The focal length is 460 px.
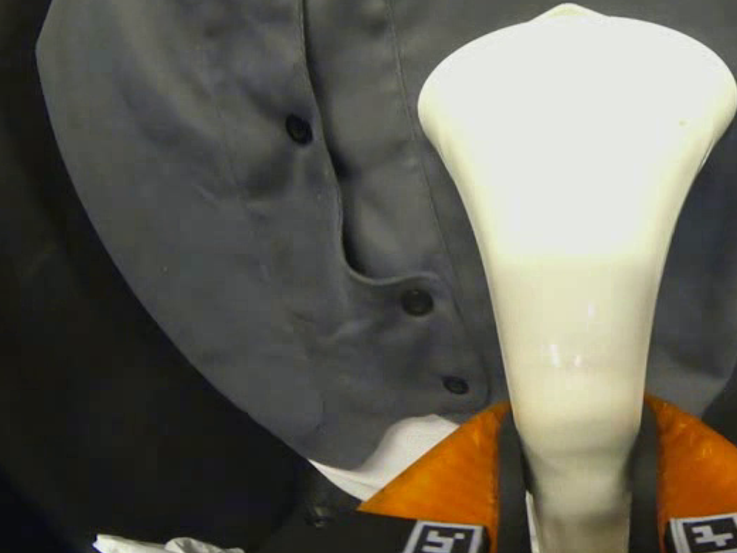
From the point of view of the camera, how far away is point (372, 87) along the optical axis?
18.7cm

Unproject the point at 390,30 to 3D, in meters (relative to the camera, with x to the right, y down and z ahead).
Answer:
(0.000, -0.115, 0.168)

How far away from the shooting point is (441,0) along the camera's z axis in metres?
0.151

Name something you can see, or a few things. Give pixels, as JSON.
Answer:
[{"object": "button placket", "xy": [299, 128]}, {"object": "white garment steamer", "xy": [577, 155]}]

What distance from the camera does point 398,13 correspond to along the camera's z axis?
6.41 inches

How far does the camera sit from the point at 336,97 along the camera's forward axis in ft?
0.646

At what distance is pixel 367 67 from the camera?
0.182m

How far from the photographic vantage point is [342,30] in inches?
6.94

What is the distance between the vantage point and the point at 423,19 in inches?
6.27

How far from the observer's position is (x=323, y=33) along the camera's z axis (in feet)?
0.590
